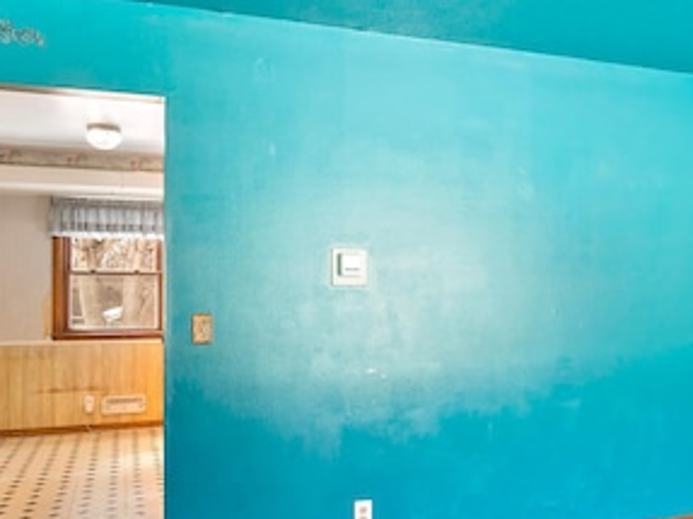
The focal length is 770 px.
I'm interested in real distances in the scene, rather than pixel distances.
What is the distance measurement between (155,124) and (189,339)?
9.01 feet

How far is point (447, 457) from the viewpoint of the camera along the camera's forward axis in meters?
3.40

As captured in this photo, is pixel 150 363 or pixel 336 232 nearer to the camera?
pixel 336 232

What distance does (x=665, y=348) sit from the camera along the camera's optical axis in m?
3.82

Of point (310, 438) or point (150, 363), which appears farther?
point (150, 363)

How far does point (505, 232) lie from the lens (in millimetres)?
3553

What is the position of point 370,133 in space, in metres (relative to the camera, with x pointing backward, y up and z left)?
(-3.34, 0.54, -0.11)

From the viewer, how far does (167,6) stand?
3.07 m

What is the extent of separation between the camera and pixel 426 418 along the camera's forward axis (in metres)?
3.38

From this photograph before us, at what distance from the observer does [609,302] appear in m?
3.72

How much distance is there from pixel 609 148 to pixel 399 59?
1166 millimetres

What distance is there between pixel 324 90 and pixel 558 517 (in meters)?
2.25

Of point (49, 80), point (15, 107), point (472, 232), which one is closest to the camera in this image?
point (49, 80)

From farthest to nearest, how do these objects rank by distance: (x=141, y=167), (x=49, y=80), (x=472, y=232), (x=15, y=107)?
1. (x=141, y=167)
2. (x=15, y=107)
3. (x=472, y=232)
4. (x=49, y=80)

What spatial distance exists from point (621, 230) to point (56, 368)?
17.4ft

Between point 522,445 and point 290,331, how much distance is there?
1239mm

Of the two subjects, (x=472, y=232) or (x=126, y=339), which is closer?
(x=472, y=232)

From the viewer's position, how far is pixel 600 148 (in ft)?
12.2

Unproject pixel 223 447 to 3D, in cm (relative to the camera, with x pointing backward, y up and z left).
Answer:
(-308, -75, 48)

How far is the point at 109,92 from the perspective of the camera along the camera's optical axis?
3.01 m

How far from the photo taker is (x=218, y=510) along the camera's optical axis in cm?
307

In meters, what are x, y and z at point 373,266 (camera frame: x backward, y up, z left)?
(-3.33, -0.03, -0.12)

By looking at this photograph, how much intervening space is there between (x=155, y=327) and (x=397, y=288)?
4583mm
